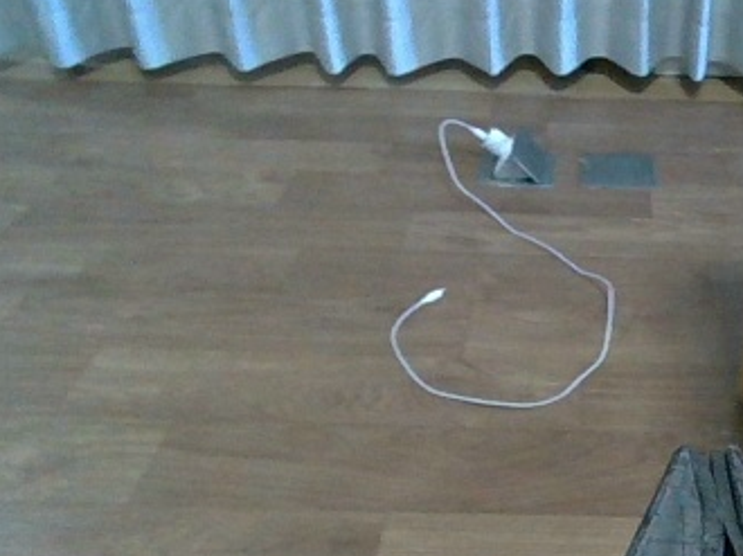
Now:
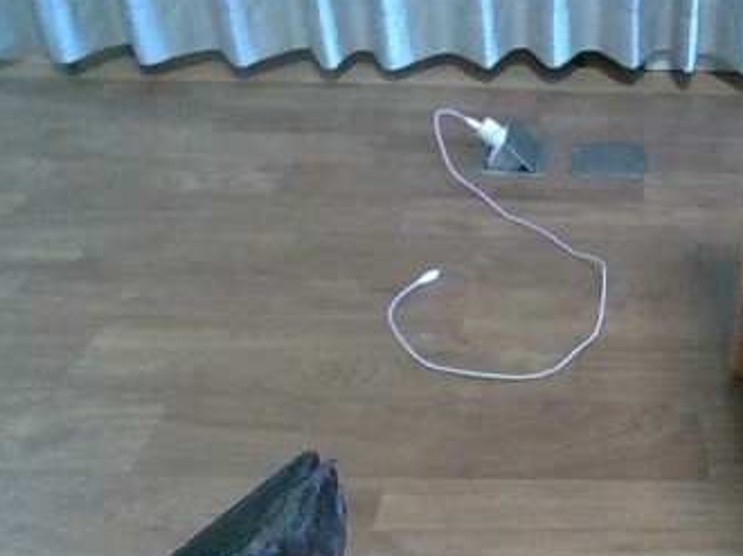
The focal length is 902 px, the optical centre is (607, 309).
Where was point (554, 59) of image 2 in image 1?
[562, 66]
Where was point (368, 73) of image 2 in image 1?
[372, 77]
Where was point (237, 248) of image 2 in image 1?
[239, 264]
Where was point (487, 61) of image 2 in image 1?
[493, 68]
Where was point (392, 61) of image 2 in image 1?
[397, 66]
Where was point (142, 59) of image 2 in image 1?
[144, 63]
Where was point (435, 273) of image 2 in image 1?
[439, 292]
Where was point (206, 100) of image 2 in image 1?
[208, 105]
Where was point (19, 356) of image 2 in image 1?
[17, 378]
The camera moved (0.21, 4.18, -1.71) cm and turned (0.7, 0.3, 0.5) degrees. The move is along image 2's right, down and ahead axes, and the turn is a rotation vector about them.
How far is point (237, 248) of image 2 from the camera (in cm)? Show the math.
Same point in image 1: (239, 264)
Lens distortion: small
With the camera's turn undone = (239, 264) rotated by (-0.7, -0.3, -0.5) degrees = (233, 278)
Parallax in y = 278 - 248 = 30 px
Pixels from centre = 278 - 309 = -31 px
Depth = (focal length × move down - pixels from centre × move ahead) / parallax = (902 × 4.18 - (-31) × (-1.71)) / 30 = (3770.36 - 53.01) / 30 = 3717.35 / 30 = 123.9 cm
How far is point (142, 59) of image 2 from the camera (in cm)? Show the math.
Same point in image 1: (144, 63)
Lens distortion: small
With the camera's turn undone = (144, 63) rotated by (-0.7, -0.3, -0.5) degrees = (137, 78)
Parallax in y = 78 - 59 = 19 px
Pixels from centre = 78 - 309 = -231 px
Depth = (focal length × move down - pixels from centre × move ahead) / parallax = (902 × 4.18 - (-231) × (-1.71)) / 19 = (3770.36 - 395.01) / 19 = 3375.35 / 19 = 177.7 cm
